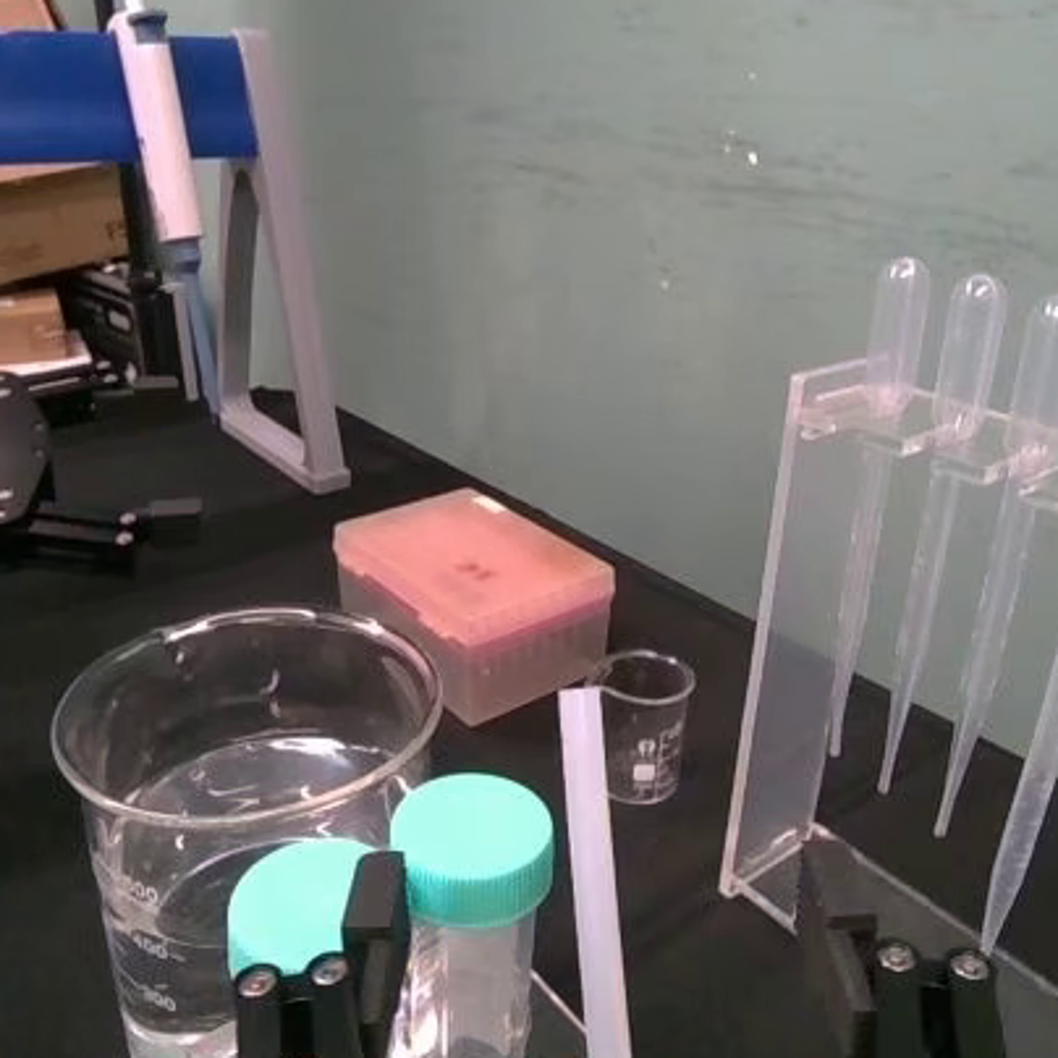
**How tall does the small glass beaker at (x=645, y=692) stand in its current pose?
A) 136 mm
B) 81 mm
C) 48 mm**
C) 48 mm

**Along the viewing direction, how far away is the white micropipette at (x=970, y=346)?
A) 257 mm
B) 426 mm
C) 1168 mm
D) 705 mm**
A) 257 mm

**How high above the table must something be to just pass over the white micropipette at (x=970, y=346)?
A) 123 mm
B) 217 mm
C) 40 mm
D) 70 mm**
B) 217 mm

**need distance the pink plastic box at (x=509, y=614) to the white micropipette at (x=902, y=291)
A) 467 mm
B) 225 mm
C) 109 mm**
B) 225 mm

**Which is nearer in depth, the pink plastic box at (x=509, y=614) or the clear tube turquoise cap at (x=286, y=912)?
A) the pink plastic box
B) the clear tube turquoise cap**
B) the clear tube turquoise cap

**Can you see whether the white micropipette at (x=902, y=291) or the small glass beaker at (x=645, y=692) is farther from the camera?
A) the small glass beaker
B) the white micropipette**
A) the small glass beaker

